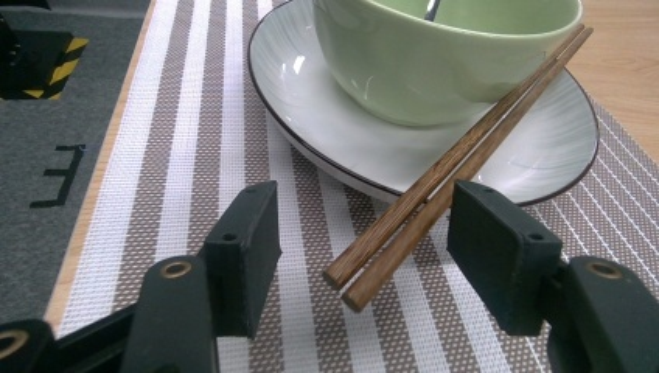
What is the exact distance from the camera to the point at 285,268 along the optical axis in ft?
0.43

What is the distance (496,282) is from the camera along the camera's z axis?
0.250 ft

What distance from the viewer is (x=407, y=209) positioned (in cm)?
9.2

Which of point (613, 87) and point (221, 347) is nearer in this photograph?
point (221, 347)

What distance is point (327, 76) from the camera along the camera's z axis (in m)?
0.19

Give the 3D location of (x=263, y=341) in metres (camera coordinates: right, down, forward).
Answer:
(-0.023, 0.053, 0.115)

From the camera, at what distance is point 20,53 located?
3.649ft

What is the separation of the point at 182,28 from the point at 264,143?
0.12 metres

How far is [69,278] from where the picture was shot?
11.8 centimetres

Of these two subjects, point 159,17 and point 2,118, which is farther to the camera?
point 2,118

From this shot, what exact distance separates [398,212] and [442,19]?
16.5cm

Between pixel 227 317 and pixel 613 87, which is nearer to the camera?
pixel 227 317

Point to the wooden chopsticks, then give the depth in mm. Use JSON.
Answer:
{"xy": [459, 159], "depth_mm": 113}

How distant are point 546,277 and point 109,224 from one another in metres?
0.15

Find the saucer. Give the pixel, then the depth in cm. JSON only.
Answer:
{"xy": [543, 146], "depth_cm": 17.4}

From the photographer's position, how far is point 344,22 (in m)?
0.13

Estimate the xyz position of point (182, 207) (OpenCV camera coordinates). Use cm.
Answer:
(-6.2, 0.9, 14.2)

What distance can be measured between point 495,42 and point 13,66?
147.7cm

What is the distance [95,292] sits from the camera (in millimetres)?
116
